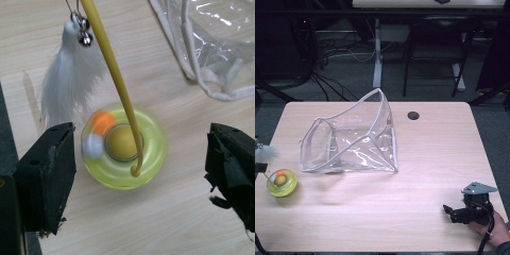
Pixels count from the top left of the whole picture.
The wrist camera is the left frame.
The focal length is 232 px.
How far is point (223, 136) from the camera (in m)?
0.090
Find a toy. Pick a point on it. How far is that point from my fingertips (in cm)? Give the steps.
Where the fingertips would meet: at (141, 142), depth ≈ 11.4 cm
Toy: at (122, 147), depth ≈ 21.7 cm
Forward = object depth − fingertip depth = 21.7 − 11.4 = 10.3 cm
Right of the fingertips ≈ -0.9 cm
Down from the fingertips ≈ 1.1 cm
Total distance = √(forward² + right² + down²) = √(10.3² + (-0.9)² + 1.1²) = 10.4 cm
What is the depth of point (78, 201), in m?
0.260
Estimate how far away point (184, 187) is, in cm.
27.6
